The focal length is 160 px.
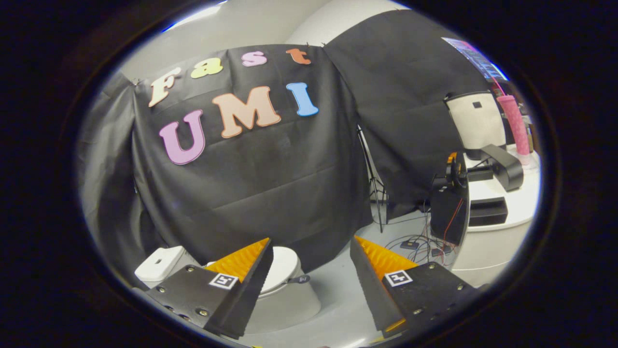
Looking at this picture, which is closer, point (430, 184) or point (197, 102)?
point (197, 102)

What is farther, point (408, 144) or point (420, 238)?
point (408, 144)

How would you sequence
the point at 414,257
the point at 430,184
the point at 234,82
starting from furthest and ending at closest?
the point at 430,184
the point at 234,82
the point at 414,257

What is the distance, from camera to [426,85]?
26.55 inches

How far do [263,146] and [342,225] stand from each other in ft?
2.686

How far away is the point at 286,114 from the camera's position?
3.019ft

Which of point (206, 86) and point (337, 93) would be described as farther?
point (337, 93)

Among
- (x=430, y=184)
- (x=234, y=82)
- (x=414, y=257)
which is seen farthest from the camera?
(x=430, y=184)

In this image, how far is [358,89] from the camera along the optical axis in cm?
102.3

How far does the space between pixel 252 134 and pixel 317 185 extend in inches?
21.24

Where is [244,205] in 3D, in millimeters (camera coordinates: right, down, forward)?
(-394, 164, 843)

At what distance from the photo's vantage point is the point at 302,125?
0.968m

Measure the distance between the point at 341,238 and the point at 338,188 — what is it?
448 millimetres

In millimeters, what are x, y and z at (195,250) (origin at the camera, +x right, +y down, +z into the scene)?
(-754, 512, 707)

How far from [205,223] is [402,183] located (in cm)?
141.4

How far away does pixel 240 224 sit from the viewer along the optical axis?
2.728 feet

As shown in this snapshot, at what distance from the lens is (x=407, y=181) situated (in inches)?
42.47

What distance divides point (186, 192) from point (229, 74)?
929mm

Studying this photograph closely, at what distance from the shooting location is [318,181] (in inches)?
39.14

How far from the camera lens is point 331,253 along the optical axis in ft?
3.463

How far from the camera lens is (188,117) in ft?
2.170

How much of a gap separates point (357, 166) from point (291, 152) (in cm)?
50.7

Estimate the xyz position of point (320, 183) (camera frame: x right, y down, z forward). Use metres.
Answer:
(0.049, 0.025, 0.998)
